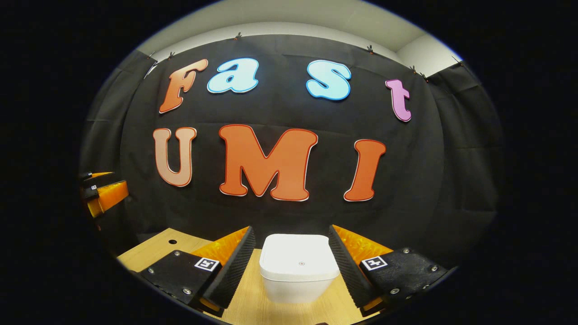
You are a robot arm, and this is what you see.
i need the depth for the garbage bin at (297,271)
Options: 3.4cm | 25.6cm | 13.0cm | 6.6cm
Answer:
25.6cm
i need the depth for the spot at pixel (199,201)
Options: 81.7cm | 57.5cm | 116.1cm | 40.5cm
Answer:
57.5cm
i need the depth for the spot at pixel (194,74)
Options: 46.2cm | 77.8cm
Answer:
46.2cm
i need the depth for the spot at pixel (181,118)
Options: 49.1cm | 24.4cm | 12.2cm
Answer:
49.1cm
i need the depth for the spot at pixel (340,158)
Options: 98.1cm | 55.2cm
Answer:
55.2cm
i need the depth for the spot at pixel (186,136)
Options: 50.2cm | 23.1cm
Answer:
50.2cm
